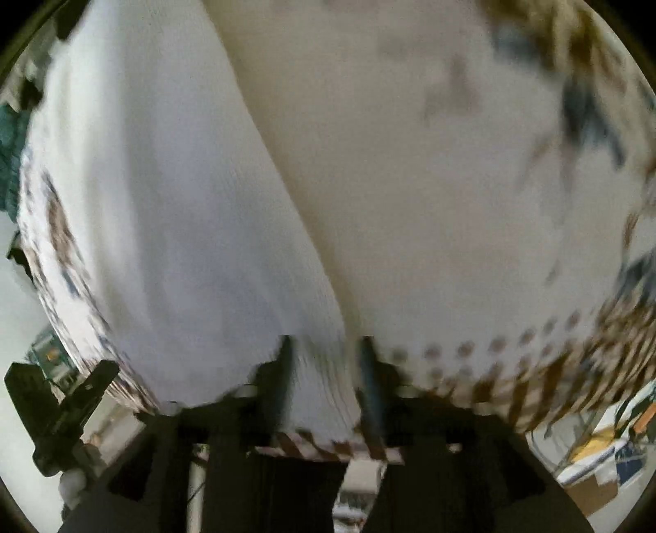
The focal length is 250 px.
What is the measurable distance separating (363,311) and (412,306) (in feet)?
0.079

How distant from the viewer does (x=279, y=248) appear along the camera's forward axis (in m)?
0.113

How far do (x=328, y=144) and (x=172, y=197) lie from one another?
0.089 m

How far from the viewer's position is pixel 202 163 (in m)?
0.103

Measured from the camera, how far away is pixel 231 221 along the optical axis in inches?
4.39

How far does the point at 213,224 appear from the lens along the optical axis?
4.50 inches

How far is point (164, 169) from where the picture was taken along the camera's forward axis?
0.109 meters

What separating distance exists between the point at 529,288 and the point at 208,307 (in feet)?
0.566

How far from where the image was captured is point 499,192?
82 millimetres

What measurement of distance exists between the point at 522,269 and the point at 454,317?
4.2 cm

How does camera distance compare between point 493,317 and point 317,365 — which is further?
point 317,365

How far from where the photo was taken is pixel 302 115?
0.090 m

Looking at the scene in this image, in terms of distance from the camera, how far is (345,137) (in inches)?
3.55

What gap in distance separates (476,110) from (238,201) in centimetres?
11.1

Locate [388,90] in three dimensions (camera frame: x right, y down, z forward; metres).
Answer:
(0.024, -0.073, 0.077)

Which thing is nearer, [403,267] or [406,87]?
[406,87]

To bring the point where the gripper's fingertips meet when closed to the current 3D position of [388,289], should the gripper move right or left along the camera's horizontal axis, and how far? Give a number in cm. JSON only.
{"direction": "right", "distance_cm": 2.6}

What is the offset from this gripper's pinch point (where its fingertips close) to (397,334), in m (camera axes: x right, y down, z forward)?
(0.034, -0.008, -0.007)

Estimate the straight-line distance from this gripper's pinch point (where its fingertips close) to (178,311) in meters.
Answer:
0.101

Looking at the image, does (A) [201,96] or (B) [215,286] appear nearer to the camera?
(A) [201,96]

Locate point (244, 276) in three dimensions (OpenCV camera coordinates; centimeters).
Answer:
(-4.1, -0.1, 12.1)

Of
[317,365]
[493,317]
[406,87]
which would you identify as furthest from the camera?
[317,365]

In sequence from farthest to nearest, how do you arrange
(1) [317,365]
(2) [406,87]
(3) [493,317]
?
(1) [317,365], (3) [493,317], (2) [406,87]

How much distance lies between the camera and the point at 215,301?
132 mm

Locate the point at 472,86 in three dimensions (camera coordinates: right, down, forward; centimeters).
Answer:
(5.8, -7.6, 6.6)

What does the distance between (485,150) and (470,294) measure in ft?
0.209
